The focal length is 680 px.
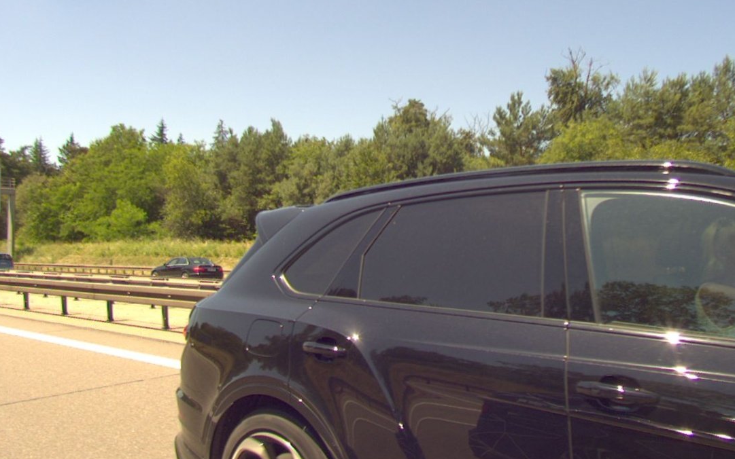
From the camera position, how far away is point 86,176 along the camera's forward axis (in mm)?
79536

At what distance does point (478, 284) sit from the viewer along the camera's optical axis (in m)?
3.86

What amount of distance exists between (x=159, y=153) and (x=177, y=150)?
212 cm

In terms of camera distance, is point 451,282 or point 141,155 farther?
point 141,155

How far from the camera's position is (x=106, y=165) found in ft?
260

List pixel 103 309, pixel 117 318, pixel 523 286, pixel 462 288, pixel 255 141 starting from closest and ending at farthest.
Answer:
pixel 462 288, pixel 523 286, pixel 117 318, pixel 103 309, pixel 255 141

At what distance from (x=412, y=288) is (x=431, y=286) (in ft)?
0.34

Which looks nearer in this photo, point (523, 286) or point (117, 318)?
point (523, 286)

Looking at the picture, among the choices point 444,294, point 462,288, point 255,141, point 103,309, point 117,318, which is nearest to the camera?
point 462,288

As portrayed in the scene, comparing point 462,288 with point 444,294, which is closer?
point 462,288

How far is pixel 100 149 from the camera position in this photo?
258 feet

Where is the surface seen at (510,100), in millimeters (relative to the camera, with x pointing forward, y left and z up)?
(53431, -11353, 9888)

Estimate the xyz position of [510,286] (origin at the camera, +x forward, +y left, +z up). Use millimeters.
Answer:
(3491, -745, -290)

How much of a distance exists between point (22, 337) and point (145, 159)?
6807cm

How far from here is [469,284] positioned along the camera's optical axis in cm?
385

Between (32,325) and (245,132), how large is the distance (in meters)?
68.2

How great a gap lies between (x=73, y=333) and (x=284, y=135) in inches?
2339

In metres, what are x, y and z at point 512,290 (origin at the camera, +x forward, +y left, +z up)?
(3.36, -0.73, -0.30)

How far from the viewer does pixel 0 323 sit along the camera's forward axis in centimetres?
1278

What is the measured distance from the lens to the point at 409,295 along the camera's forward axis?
3.34 meters

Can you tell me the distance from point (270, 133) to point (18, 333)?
66794 millimetres

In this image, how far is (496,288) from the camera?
343 cm

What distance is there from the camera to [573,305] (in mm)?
3022
